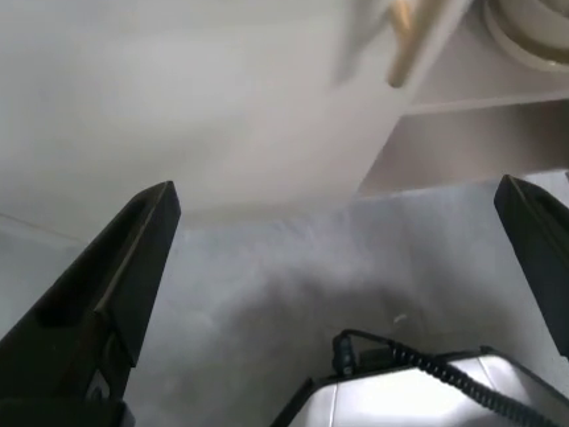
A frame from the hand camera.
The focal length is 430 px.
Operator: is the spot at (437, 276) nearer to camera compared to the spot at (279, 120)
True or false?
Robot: false
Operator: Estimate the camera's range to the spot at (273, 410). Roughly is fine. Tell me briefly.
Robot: About 71 cm from the camera.
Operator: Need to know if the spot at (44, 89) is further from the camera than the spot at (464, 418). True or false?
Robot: false
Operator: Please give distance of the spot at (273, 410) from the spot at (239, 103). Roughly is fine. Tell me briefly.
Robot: approx 58 cm
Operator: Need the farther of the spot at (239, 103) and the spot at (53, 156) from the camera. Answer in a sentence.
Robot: The spot at (53, 156) is the farther one.
